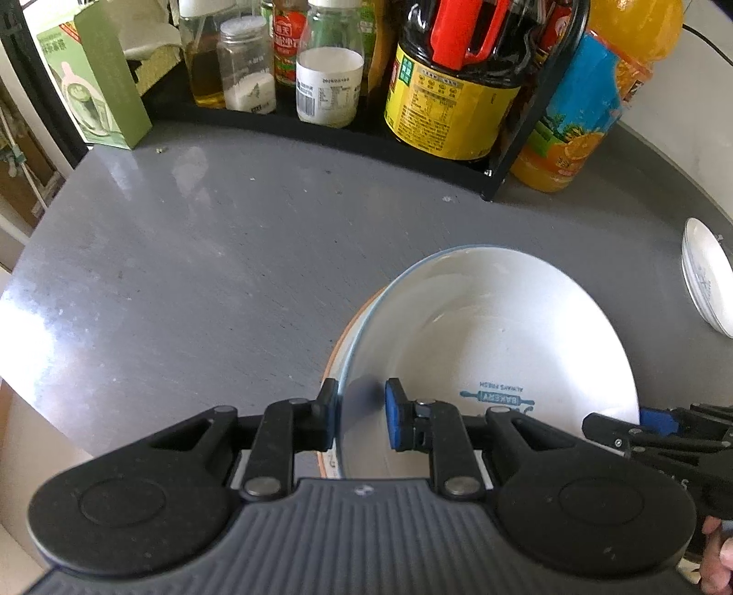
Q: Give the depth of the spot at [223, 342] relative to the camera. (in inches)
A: 8.1
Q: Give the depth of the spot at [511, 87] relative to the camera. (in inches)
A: 7.1
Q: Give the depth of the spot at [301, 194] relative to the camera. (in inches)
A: 9.9
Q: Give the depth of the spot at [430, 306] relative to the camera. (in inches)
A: 7.0
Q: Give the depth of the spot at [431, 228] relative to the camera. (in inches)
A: 9.9
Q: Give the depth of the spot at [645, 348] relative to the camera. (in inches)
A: 9.2
